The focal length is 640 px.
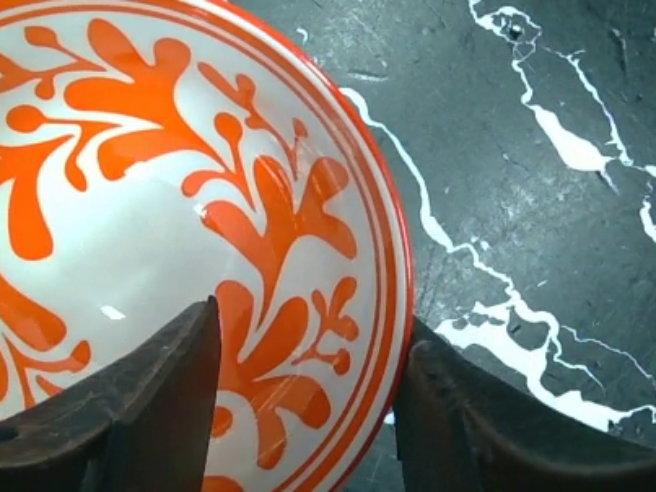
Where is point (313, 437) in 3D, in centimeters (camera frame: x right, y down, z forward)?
(-0.3, 3.9, 13.2)

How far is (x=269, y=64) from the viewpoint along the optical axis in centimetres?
12.0

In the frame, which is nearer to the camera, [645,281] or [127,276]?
[127,276]

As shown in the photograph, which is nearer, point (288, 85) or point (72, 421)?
point (72, 421)

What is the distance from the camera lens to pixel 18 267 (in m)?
0.147

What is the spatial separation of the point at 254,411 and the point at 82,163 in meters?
0.070

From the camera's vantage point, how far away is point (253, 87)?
127 mm

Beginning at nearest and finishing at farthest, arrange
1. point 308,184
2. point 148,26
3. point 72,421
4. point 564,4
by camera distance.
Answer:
point 72,421 < point 148,26 < point 308,184 < point 564,4

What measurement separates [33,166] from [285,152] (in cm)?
5.8

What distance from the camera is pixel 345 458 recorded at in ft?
0.411

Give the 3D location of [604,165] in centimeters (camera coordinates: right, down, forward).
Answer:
(7.7, -2.2, 17.9)

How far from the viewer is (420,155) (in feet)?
0.570

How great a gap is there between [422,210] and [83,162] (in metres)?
0.088

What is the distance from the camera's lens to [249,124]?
137mm

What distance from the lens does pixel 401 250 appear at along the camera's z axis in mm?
124

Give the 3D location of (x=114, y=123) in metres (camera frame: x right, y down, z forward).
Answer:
(-0.048, -0.028, 0.142)

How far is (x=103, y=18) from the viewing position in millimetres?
115

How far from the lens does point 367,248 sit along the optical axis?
128 mm

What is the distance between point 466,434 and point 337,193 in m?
0.064

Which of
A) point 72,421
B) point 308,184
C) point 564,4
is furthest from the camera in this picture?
point 564,4

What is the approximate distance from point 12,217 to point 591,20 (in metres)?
0.157

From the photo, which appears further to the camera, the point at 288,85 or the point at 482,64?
the point at 482,64
